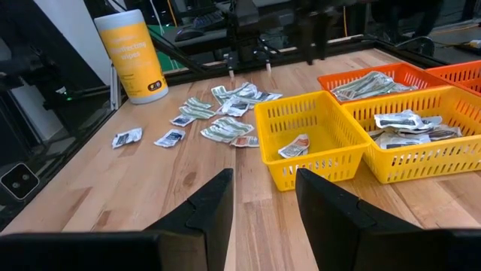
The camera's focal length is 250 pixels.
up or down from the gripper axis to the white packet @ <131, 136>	down
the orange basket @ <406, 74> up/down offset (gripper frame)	0.4 inches up
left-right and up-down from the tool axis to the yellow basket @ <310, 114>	3.6 inches right, 1.8 inches down
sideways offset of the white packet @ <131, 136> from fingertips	9.2 inches left
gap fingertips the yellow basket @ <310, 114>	11.6 inches
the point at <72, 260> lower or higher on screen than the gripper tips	lower
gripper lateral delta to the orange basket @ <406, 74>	10.1 inches right
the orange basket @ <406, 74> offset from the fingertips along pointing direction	12.5 inches
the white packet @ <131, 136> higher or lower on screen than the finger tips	higher
